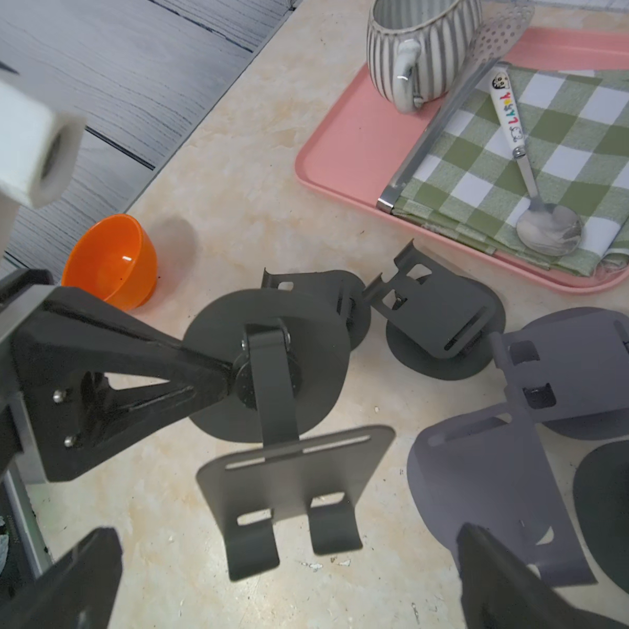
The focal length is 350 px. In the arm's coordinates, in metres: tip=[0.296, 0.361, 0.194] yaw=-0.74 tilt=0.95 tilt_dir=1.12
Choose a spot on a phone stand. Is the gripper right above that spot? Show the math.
Phone stand: pixel (294, 473)
Where the gripper would land: (387, 519)
Error right in the picture ≈ -0.007 m
Error up in the picture ≈ 0.017 m
Picture right, in the arm's axes = (cos(yaw), sin(yaw)) = (cos(-0.74), sin(-0.74)) = (0.738, -0.674)
Picture up, in the arm's axes = (-sin(yaw), cos(yaw)) = (0.674, 0.738)
Move = error right · picture right + error up · picture up = -0.007 · (0.738, -0.674) + 0.017 · (0.674, 0.738) = (0.006, 0.017) m
New position = tip + move = (0.296, 0.361) + (0.006, 0.017) = (0.302, 0.378) m
Length of the move = √(0.006² + 0.017²) = 0.018 m
Lined up (within 0.02 m)? 0.018 < 0.02, so yes
